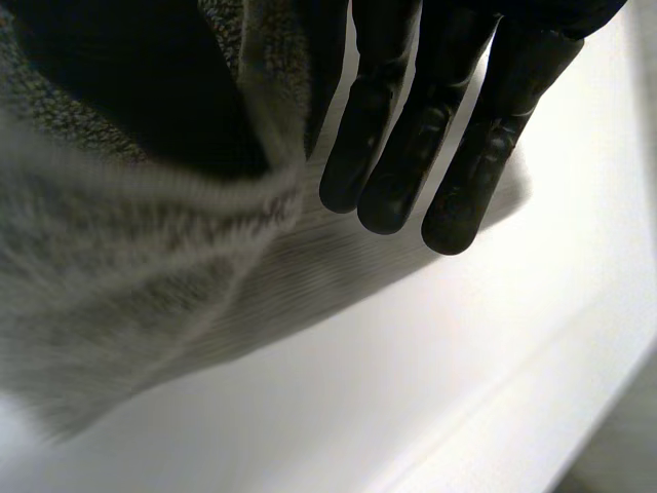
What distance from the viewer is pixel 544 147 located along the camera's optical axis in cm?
32.6

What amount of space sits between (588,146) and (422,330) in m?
0.28

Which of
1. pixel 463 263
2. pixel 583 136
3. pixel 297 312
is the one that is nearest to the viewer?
pixel 297 312

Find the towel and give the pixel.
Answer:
[124, 267]

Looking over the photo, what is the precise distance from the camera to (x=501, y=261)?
0.960 ft

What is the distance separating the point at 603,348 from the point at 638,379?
108 mm

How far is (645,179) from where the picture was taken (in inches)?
18.23

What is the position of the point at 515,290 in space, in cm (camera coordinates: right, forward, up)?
(14.5, 30.5, -3.6)

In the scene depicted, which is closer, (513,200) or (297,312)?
(297,312)

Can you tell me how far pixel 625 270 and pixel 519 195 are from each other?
0.719 ft

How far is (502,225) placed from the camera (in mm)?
289

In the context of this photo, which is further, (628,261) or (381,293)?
(628,261)

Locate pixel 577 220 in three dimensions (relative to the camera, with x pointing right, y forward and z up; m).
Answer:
(0.224, 0.356, 0.020)

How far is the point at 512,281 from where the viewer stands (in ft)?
0.99

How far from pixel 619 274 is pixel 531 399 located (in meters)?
0.19

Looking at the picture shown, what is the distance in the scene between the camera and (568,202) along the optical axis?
0.35 m

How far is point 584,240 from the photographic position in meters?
0.36

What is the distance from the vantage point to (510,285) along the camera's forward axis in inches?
11.82
